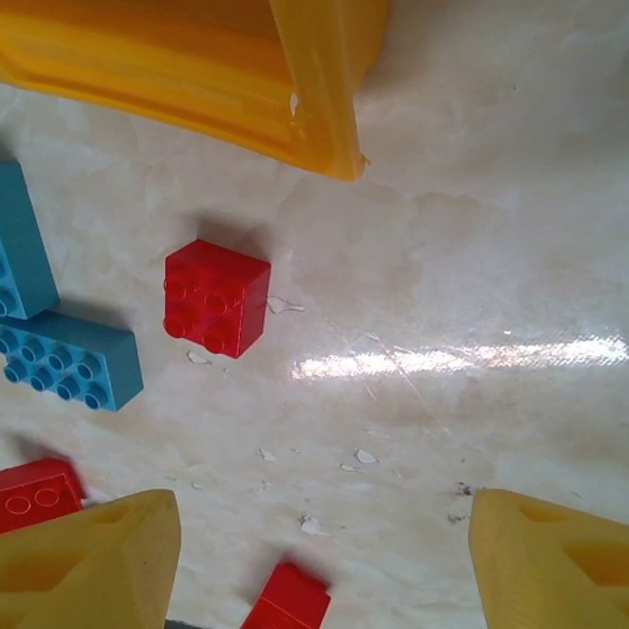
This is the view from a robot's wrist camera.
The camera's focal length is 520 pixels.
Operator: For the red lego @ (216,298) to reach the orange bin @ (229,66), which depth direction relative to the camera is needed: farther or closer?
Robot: Closer.
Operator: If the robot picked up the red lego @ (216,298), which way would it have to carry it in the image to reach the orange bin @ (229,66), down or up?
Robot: Up.
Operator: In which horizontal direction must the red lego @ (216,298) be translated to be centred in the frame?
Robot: Right.
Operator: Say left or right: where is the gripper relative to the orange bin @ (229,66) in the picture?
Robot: Right.
